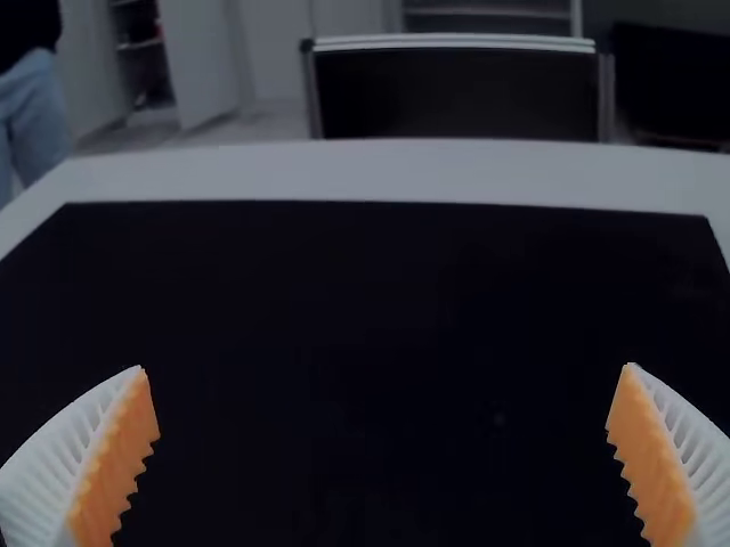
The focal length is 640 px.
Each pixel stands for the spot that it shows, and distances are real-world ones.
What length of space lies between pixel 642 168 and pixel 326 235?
1.628 ft

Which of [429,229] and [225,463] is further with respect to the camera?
[429,229]

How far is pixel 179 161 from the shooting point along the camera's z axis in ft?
3.502

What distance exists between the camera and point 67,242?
0.816m

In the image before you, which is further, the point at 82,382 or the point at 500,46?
the point at 500,46

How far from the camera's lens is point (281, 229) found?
770 mm

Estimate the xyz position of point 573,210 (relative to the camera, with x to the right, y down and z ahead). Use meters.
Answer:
(0.248, -0.093, 0.745)

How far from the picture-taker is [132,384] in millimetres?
117

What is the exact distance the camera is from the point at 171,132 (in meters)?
3.685

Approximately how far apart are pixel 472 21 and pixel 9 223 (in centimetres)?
306.1

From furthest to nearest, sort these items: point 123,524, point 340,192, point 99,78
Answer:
point 99,78
point 340,192
point 123,524

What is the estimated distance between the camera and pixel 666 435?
0.329 ft

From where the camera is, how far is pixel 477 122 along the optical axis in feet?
4.990

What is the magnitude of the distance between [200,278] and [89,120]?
370.0 cm

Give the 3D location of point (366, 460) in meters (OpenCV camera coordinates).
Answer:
(-0.005, 0.129, 0.450)

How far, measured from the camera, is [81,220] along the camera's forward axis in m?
0.874

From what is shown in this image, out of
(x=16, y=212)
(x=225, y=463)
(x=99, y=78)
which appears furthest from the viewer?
(x=99, y=78)

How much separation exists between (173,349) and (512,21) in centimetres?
327.2

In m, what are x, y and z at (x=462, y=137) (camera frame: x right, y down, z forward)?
(0.226, -0.376, 1.556)

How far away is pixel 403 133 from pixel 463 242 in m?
0.961

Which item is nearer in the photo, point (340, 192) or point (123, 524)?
point (123, 524)

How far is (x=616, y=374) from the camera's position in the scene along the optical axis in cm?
49.5

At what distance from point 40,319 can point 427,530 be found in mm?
518
